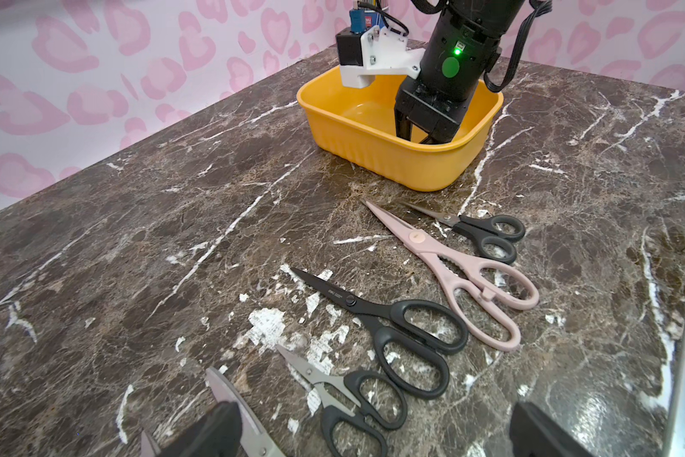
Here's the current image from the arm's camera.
By how much should the gripper move forward to bring its tips level with the cream-handled scissors at (418, 241)?
To be level with the cream-handled scissors at (418, 241), the gripper must still advance 0.198 m.
whats the distance to the black-handled scissors at (481, 229) from the gripper fingers
The gap between the jaw tips and the black-handled scissors at (481, 229) is about 0.241 m.
How far is the cream-handled scissors at (418, 241) displaced sideways from the gripper fingers?
The left/right gap between the gripper fingers and the cream-handled scissors at (418, 241) measures 0.044 m right.
